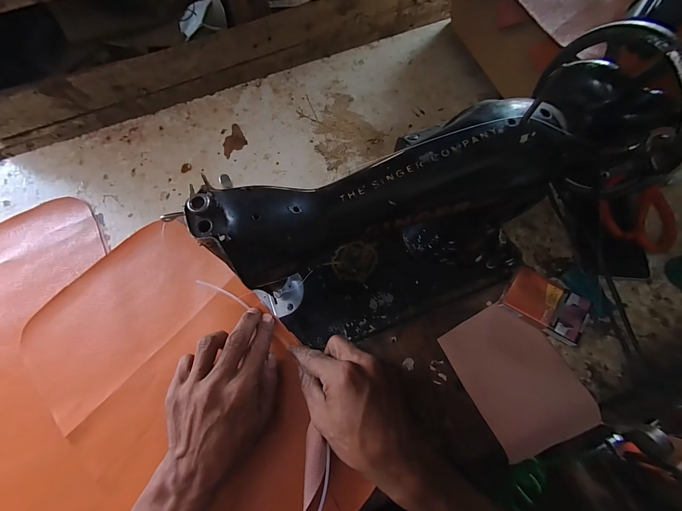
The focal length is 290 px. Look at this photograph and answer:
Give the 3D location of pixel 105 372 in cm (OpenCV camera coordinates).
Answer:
(-26.5, 13.2, 33.1)

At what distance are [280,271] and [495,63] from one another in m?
0.411

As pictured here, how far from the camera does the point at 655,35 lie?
7.67 inches

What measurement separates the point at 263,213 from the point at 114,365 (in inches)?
11.44

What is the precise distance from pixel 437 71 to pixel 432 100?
2.39 inches

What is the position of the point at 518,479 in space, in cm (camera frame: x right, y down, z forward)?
(42.7, 53.9, 70.9)

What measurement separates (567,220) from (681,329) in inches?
6.52

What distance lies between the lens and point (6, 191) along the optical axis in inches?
16.47

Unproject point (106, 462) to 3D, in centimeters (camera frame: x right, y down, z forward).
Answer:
(-24.1, 21.3, 30.2)

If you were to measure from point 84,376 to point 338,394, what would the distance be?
0.979 feet

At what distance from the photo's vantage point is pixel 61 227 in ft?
1.296

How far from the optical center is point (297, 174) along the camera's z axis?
0.414 m

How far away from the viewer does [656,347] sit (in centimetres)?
32.2

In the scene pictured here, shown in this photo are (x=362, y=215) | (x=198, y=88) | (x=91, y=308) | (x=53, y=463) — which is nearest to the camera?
(x=362, y=215)

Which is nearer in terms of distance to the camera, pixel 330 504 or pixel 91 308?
pixel 330 504

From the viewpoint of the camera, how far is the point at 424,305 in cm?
35.1

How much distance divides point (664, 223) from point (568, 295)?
0.177m

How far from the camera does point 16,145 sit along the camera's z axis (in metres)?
0.508

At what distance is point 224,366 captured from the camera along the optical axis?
28.3 cm

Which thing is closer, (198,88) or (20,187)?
(20,187)

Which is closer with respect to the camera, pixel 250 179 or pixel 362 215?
pixel 362 215

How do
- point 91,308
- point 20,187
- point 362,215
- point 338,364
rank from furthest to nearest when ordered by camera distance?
point 20,187 → point 91,308 → point 338,364 → point 362,215

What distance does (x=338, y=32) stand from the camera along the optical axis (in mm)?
571
